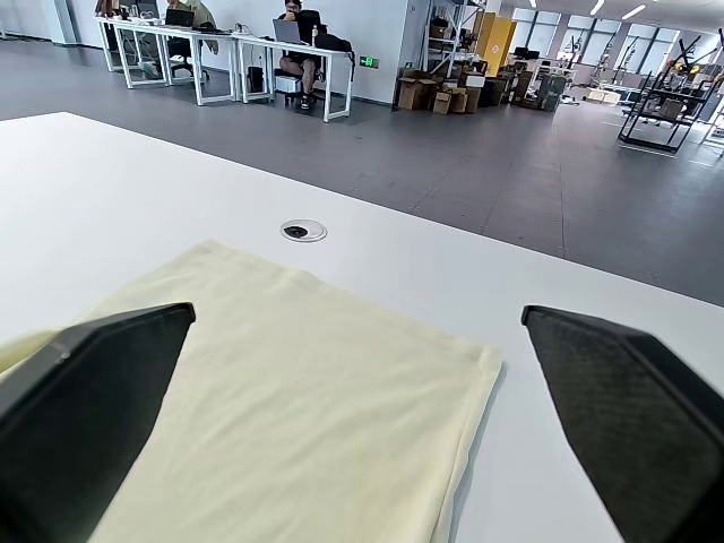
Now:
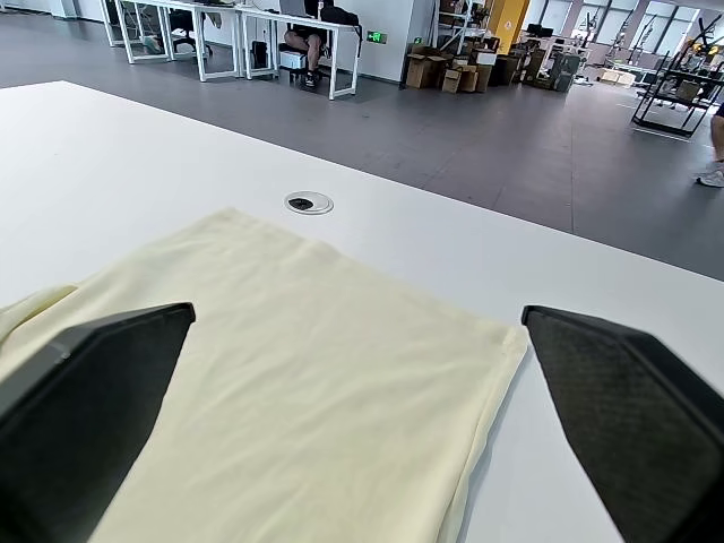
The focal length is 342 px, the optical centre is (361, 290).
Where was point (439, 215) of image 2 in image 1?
[426, 240]
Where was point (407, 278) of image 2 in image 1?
[395, 303]
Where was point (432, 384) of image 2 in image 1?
[417, 407]
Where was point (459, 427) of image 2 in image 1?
[442, 449]
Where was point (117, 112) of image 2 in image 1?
[116, 143]
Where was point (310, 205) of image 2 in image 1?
[305, 232]
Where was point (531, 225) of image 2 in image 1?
[514, 248]
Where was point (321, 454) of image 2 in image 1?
[310, 479]
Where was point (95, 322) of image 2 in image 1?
on the gripper
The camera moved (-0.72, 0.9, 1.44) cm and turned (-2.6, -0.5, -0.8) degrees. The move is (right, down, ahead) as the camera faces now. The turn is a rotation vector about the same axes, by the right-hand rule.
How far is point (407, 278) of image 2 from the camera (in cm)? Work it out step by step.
Match in image 1: (395, 303)
Lens distortion: small
Corrected for the turn = (395, 303) rotated by (2.6, 0.5, 0.8) degrees = (398, 288)
Parallax in y = 288 − 278 = 10 px
Pixels from centre = 288 − 290 = -2 px
Depth = (focal length × move down − pixels from centre × move ahead) ÷ parallax = (342 × 0.9 − (-2) × 1.44) ÷ 10 = (307.8 − (-2.88)) ÷ 10 = 310.68 ÷ 10 = 31.1 cm
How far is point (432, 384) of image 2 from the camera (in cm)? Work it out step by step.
Match in image 1: (417, 407)
Lens distortion: small
Corrected for the turn = (417, 407) rotated by (2.6, 0.5, 0.8) degrees = (418, 391)
Parallax in x = 418 − 432 = -14 px
Pixels from centre = 418 − 361 = 57 px
Depth = (focal length × move right − pixels from centre × move ahead) ÷ parallax = (342 × (-0.72) − 57 × 1.44) ÷ (-14) = (-246.24 − 82.08) ÷ (-14) = -328.32 ÷ (-14) = 23.5 cm
